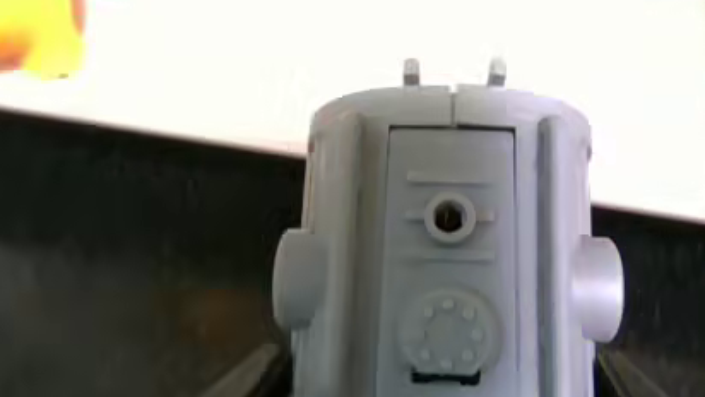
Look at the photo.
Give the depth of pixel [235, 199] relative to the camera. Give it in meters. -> 0.319
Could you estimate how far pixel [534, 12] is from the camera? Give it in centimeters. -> 24.9
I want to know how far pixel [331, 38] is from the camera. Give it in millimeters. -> 245
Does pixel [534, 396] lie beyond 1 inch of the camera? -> Yes
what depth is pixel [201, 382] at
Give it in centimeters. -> 26.0
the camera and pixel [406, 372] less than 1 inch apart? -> No
